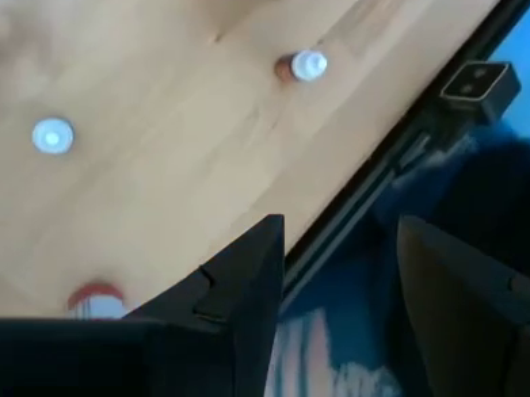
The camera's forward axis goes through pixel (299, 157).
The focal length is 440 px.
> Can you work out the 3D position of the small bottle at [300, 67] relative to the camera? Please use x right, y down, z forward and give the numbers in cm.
(0.0, -5.7, 27.8)
